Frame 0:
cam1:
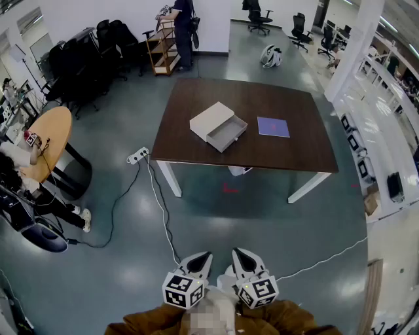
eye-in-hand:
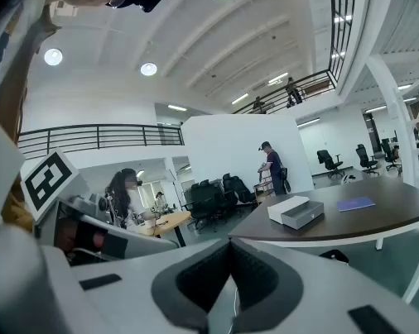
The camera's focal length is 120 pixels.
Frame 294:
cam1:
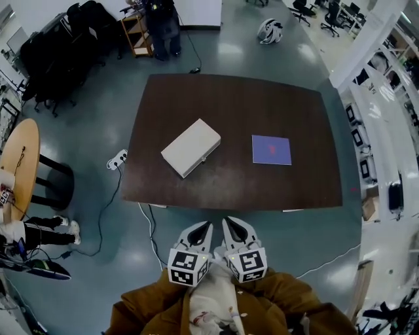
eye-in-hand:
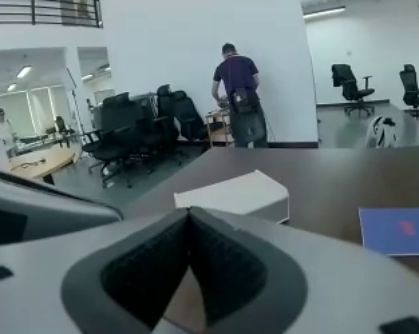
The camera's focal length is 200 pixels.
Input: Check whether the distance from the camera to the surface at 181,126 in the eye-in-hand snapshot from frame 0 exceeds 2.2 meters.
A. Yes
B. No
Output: A
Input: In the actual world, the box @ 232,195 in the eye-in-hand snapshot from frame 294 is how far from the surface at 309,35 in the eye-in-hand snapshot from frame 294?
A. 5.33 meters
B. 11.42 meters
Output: A
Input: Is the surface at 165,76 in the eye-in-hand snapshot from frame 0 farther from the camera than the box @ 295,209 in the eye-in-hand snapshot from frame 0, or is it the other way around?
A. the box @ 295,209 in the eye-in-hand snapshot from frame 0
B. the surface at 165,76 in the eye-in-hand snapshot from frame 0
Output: B
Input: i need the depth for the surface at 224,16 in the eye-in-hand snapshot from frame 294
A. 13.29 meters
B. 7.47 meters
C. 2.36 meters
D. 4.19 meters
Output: C
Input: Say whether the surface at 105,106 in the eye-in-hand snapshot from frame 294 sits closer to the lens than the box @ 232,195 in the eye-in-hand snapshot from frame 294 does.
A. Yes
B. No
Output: B
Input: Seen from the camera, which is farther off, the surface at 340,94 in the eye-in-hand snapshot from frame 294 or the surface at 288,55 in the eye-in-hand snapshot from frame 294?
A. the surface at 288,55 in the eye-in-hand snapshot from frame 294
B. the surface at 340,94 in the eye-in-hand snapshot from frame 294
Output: B
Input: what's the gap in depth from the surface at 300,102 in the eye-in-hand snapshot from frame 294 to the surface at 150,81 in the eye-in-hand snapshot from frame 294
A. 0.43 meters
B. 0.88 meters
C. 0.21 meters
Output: B
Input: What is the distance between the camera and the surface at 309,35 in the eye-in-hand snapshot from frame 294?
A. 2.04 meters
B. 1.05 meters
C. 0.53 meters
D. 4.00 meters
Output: D
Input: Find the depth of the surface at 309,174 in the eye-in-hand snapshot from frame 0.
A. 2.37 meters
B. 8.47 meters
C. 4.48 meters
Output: A
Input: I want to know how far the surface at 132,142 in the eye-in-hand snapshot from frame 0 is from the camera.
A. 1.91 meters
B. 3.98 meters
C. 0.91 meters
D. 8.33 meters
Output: B
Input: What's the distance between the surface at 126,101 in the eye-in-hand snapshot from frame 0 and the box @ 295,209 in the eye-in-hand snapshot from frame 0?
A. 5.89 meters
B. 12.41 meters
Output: A
